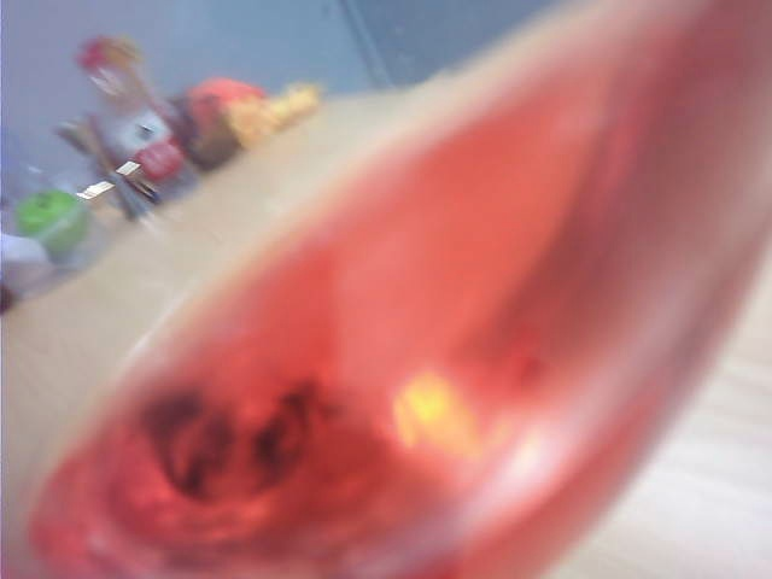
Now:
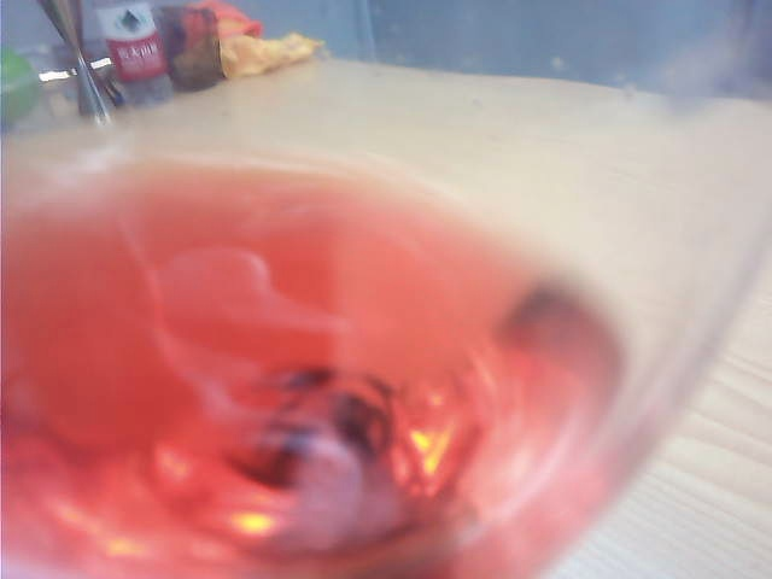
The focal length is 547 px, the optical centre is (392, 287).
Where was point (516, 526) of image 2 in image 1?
[565, 558]
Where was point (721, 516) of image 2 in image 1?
[749, 510]
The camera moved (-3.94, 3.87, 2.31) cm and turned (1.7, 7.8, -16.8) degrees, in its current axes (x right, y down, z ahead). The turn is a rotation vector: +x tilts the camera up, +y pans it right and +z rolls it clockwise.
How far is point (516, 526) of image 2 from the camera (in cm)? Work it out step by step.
Match in image 1: (565, 558)
Lens distortion: small
Without the rotation = (565, 558) rotated by (-1.7, -7.8, 16.8) degrees = (403, 599)
Shift in x = 403 - 516 = -113 px
Pixels from centre = 403 - 392 = 11 px
Depth = (focal length × move right - pixels from centre × move ahead) / shift = (547 × (-3.94) - 11 × 2.31) / (-113) = (-2155.18 - 25.41) / (-113) = -2180.59 / (-113) = 19.3 cm
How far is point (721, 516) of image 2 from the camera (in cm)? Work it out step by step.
Match in image 1: (749, 510)
Lens distortion: small
Without the rotation = (749, 510) rotated by (-1.7, -7.8, 16.8) degrees = (581, 592)
Shift in x = 581 - 721 = -140 px
Pixels from centre = 581 - 392 = 189 px
Depth = (focal length × move right - pixels from centre × move ahead) / shift = (547 × (-3.94) - 189 × 2.31) / (-140) = (-2155.18 - 436.59) / (-140) = -2591.77 / (-140) = 18.5 cm
